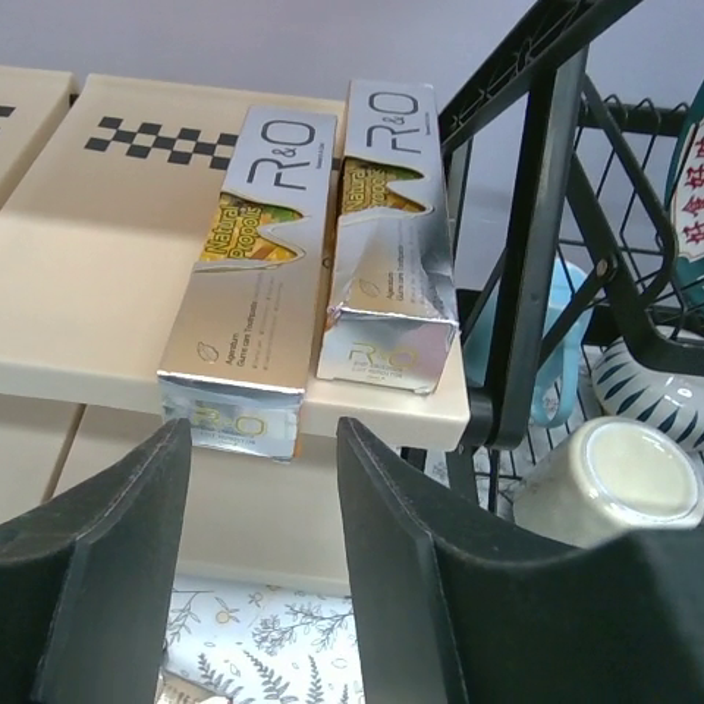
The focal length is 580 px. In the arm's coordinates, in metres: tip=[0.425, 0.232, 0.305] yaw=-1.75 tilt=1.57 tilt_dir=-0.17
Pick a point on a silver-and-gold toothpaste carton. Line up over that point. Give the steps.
Silver-and-gold toothpaste carton: pixel (239, 351)
Spot straight below the gripper: (251, 673)
Error right in the image ≈ -0.007 m
Error up in the image ≈ 0.041 m
Image right, in the arm's axes = (cos(yaw), sin(yaw)) = (cos(-1.75), sin(-1.75)) = (-0.178, -0.984)
Image up, in the arm's axes = (-sin(yaw), cos(yaw)) = (0.984, -0.178)
Move = error right × image right + error up × image up = -0.007 × (-0.178, -0.984) + 0.041 × (0.984, -0.178) = (0.042, 0.000) m
Goal = tip + move = (0.425, 0.232) + (0.042, 0.000) = (0.467, 0.232) m
Length of the move = √(0.042² + 0.000²) = 0.042 m
Already lined up (within 0.02 m)? 0.042 ≥ 0.02, so no
